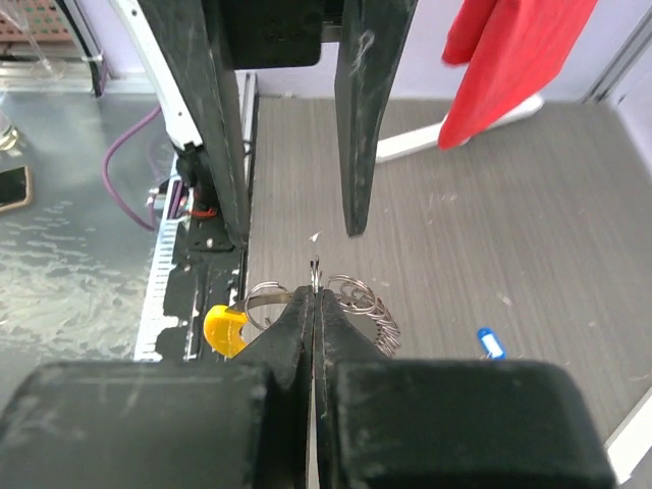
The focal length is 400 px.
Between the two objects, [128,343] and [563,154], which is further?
[563,154]

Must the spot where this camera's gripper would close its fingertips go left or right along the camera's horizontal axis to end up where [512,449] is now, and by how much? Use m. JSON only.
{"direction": "right", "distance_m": 0.017}

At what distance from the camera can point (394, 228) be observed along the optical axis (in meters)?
0.628

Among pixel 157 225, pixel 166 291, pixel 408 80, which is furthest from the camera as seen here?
pixel 408 80

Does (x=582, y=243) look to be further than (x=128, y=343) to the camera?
Yes

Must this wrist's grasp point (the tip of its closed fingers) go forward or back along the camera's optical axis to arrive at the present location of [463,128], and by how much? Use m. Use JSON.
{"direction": "forward", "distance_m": 0.365}

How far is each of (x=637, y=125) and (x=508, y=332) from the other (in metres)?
0.537

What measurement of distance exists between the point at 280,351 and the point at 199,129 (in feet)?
0.254

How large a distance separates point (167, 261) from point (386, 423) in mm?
597

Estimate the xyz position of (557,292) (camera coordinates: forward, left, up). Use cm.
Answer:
(58.4, -34.9, -6.4)

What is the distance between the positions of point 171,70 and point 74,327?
524 mm

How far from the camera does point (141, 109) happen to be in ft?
2.429

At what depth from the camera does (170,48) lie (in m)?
0.112

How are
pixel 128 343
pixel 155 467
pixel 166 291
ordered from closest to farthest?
pixel 155 467
pixel 128 343
pixel 166 291

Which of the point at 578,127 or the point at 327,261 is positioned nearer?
the point at 327,261

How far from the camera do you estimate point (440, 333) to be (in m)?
0.546

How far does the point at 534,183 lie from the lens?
2.251ft

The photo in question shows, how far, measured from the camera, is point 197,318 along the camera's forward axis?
1.777 ft

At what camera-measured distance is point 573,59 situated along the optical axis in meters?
0.780

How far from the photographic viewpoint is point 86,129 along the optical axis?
70.9 cm

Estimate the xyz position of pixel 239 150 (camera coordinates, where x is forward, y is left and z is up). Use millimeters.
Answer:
(135, 27, 33)

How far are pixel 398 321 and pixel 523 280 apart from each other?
20.4cm

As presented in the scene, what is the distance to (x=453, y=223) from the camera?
63.8cm

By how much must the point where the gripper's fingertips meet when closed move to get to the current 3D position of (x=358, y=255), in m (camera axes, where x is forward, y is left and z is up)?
(0.453, -0.059, 0.009)

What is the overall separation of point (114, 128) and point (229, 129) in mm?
700

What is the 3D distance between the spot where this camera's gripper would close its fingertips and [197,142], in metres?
0.404

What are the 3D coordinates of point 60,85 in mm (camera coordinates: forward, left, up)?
(763, 501, 316)
